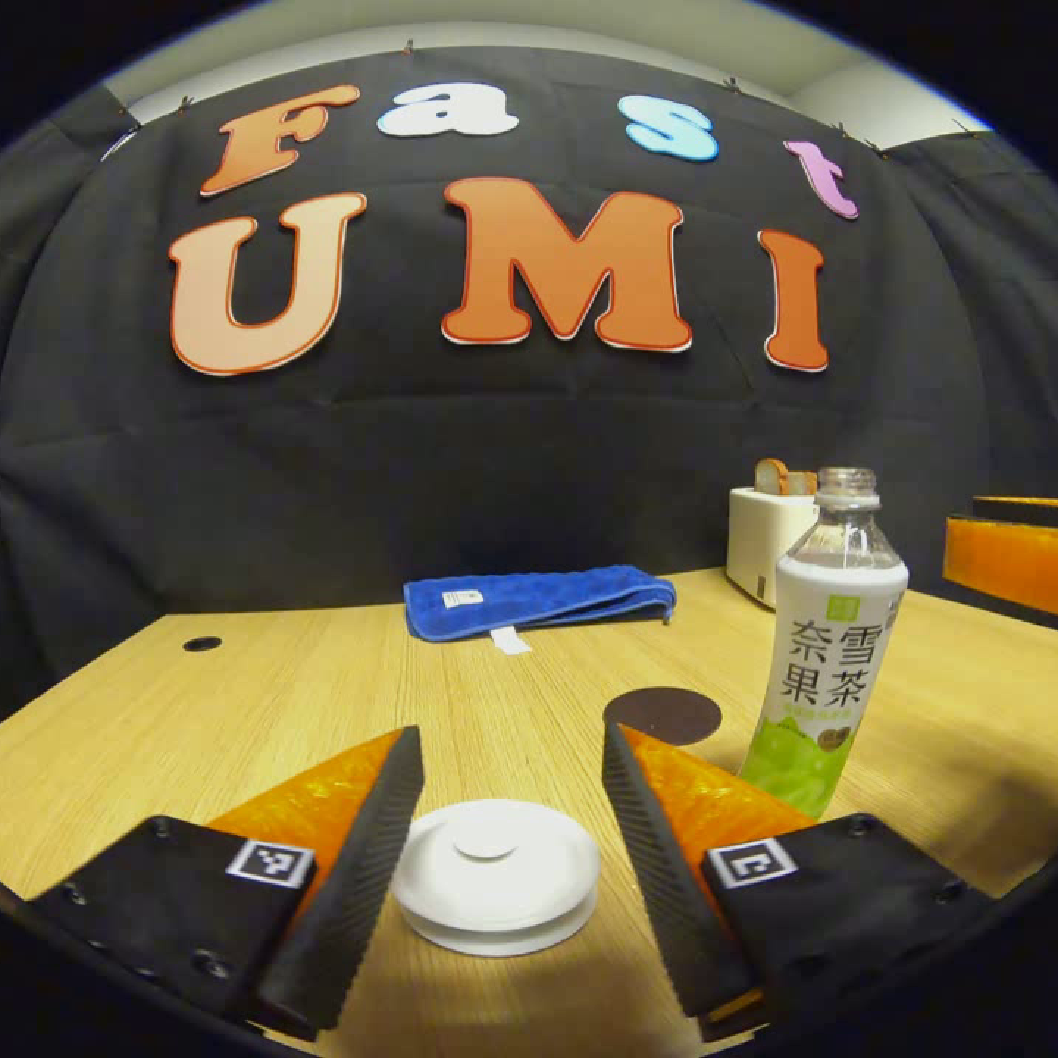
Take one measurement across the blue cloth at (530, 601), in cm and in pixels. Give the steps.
Physical span ≈ 35.5 cm
Opposite edges: (405, 613), (673, 588)
Span in pixels = sqrt((673 - 405)^2 + (613 - 588)^2) = 269 px
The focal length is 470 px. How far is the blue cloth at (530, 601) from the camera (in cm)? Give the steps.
Depth = focal length * physical span / span in pixels = 470 * 35.5 / 269 = 62.0 cm
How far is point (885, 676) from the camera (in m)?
0.336
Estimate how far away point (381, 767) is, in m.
0.115
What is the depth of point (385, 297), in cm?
55.7
